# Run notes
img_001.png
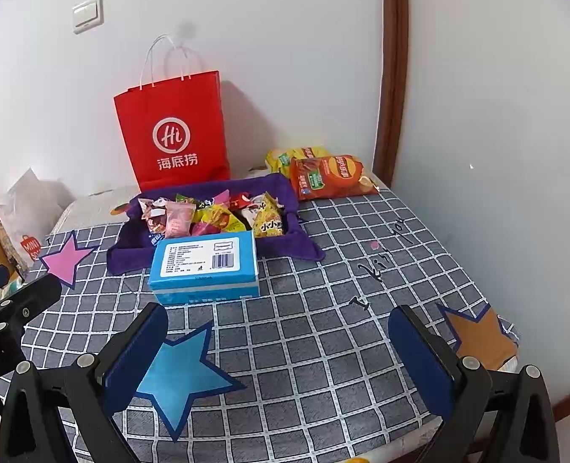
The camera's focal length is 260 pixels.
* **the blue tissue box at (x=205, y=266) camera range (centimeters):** 34.3
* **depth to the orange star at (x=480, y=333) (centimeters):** 29.1
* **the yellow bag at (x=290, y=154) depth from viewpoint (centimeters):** 62.9
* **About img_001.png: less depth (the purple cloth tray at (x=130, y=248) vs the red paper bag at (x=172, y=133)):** purple cloth tray
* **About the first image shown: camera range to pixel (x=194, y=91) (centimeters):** 45.0
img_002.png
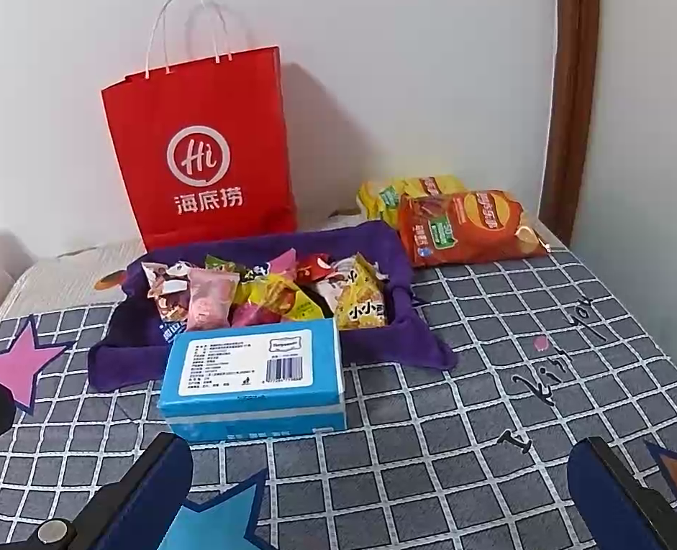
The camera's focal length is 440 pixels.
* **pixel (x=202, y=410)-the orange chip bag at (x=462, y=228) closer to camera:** pixel (x=202, y=410)
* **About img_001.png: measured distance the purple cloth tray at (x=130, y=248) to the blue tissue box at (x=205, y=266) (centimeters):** 19.5
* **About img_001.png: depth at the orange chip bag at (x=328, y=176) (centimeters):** 55.9
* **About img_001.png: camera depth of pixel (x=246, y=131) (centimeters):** 65.6
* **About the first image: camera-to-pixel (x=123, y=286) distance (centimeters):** 37.9
